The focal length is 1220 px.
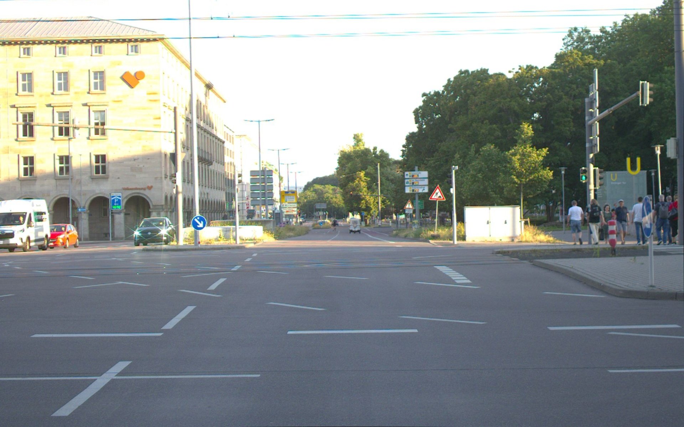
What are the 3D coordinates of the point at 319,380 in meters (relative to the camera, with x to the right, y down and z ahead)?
(-0.17, 1.43, 10.25)

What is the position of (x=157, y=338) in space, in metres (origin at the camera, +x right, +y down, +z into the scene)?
(-2.03, 1.44, 13.60)

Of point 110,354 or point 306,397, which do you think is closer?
point 306,397

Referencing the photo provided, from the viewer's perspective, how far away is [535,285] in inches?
773

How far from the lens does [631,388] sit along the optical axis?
969cm

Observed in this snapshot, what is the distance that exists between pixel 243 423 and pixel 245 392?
1142mm

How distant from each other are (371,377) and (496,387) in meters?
1.12

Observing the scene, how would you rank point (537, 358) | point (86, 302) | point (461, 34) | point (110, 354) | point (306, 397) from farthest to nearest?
1. point (461, 34)
2. point (86, 302)
3. point (110, 354)
4. point (537, 358)
5. point (306, 397)

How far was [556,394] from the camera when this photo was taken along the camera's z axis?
939 cm

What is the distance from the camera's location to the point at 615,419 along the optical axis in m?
8.38

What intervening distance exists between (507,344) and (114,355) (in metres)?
3.99

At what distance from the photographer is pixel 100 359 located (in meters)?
11.8

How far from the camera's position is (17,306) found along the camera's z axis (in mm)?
17955

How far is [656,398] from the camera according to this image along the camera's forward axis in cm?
918

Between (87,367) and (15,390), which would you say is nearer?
(15,390)

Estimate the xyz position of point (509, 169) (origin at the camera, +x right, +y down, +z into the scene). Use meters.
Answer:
(10.20, -2.35, 73.12)

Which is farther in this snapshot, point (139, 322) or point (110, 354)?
point (139, 322)

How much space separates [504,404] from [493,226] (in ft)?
170

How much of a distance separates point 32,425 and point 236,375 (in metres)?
2.54

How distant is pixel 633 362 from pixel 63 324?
741 cm

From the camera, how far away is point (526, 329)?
13906 mm

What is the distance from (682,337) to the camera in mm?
12848

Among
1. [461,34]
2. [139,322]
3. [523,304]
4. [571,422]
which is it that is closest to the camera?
[571,422]
